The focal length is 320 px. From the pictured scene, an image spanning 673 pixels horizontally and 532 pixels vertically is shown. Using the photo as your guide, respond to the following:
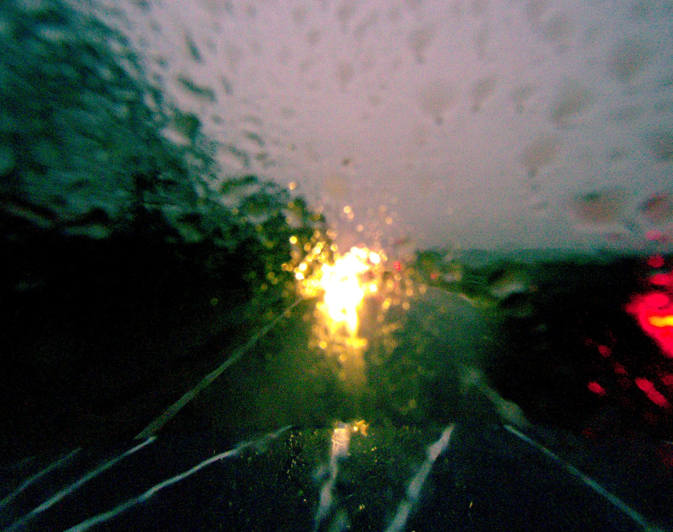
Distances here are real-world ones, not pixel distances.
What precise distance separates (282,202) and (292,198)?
1.92 metres

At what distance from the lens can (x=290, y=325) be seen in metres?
8.47

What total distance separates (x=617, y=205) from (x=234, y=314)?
11514 mm

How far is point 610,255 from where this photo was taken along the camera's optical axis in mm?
2093

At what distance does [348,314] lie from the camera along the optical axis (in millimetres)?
9829

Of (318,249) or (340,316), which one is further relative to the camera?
(318,249)

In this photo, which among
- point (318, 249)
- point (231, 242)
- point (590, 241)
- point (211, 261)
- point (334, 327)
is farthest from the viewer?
point (318, 249)

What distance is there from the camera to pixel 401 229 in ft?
8.07

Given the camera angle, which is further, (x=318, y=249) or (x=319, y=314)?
(x=318, y=249)

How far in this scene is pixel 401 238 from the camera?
2640 millimetres

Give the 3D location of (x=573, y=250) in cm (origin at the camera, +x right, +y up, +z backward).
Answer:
(175, 11, -231)

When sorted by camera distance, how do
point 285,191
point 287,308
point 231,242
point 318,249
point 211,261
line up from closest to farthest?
point 287,308
point 211,261
point 231,242
point 285,191
point 318,249

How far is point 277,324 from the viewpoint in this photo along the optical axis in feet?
28.5

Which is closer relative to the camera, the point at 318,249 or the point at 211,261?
the point at 211,261

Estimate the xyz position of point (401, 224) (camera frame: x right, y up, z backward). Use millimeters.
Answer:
(561, 365, -2777)

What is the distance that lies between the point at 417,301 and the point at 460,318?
3568 mm

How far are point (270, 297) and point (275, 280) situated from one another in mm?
14369

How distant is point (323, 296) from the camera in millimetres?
15252

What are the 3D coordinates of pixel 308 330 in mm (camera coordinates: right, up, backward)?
(-691, -1563, -7764)

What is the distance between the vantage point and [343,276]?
94.7 ft

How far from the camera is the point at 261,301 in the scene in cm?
1550

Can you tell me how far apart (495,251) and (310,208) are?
167 ft

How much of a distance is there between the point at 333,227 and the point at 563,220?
77320 mm
